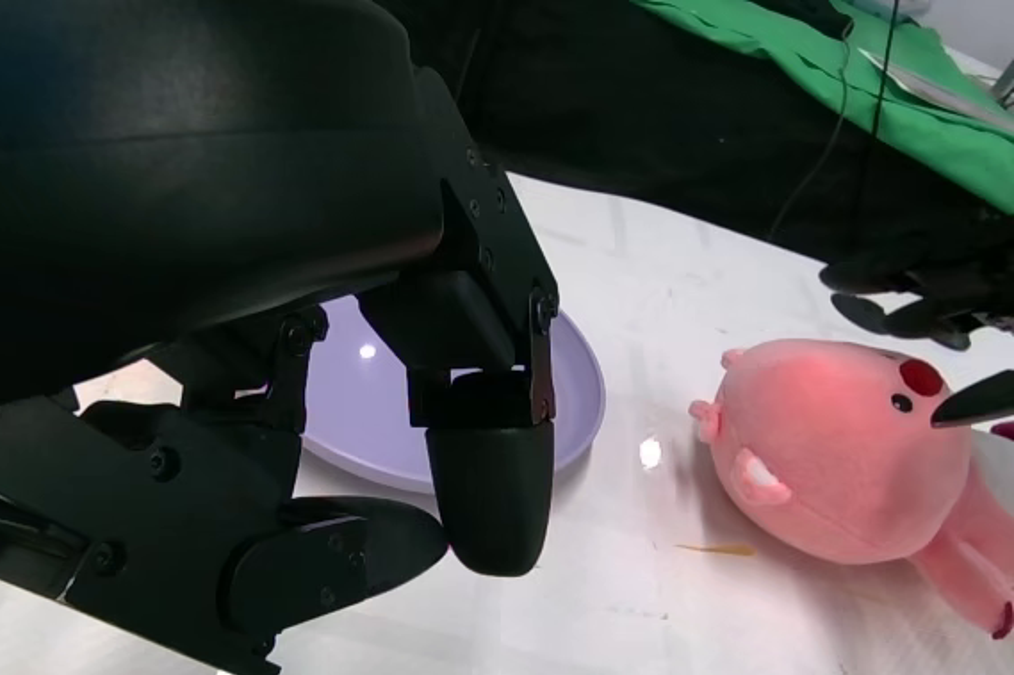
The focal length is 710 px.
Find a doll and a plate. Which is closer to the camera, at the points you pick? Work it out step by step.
Doll: pixel (845, 455), depth ≈ 30.3 cm
Plate: pixel (578, 382), depth ≈ 39.2 cm
Compare the depths: 30.3 < 39.2
Closer: doll
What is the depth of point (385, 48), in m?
0.072
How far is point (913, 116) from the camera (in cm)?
67.8
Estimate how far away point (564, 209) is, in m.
0.556
